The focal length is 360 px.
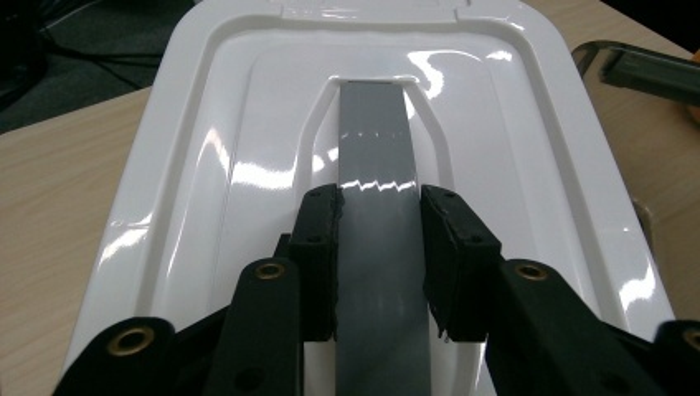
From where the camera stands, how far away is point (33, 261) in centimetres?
29.3

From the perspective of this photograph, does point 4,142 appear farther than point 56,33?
No

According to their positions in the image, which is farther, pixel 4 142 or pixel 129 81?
pixel 129 81

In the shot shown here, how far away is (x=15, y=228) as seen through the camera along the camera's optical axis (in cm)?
30.7

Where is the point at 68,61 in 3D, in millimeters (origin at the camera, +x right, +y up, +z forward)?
(-1093, 530, 1379)

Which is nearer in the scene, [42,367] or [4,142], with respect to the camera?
[42,367]

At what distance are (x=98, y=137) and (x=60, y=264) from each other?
138 millimetres

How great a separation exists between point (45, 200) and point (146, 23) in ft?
5.064

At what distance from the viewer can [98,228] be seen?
310 millimetres

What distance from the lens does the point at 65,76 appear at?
133.5cm

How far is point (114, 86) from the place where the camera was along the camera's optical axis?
1.317 m

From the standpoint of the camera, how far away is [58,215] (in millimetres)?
316

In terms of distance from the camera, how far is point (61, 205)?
32.1 centimetres

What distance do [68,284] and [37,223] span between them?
73mm

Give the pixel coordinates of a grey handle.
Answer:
(377,149)

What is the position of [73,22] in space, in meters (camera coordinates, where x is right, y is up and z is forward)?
(-1.178, 0.750, 1.513)

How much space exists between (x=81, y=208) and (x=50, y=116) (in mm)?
1242

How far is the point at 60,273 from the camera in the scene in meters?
0.288
